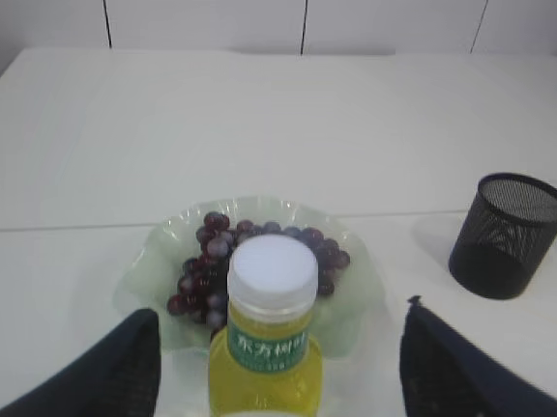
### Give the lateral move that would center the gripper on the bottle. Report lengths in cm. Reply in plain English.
Estimate: 0.6 cm to the left.

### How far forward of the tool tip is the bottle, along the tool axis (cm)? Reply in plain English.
Something like 8.6 cm.

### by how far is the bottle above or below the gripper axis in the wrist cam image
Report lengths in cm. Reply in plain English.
Move 7.9 cm down.

